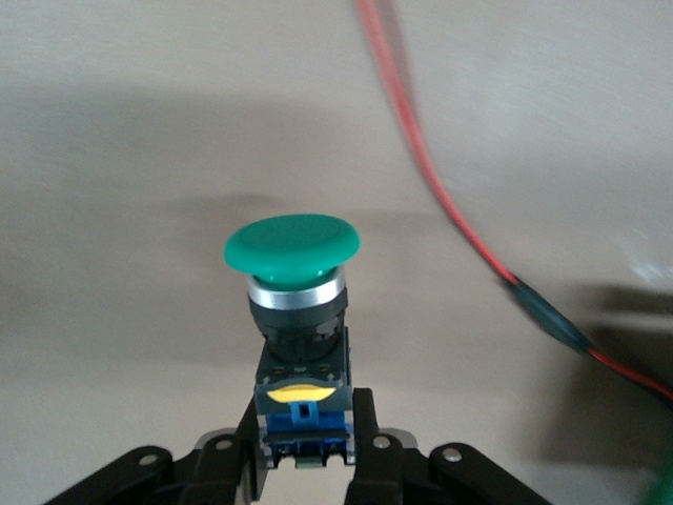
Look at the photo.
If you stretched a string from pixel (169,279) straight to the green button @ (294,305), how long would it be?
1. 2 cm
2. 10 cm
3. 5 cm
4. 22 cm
2
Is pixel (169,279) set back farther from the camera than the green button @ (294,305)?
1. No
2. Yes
2
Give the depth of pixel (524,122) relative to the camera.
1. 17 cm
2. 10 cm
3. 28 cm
1
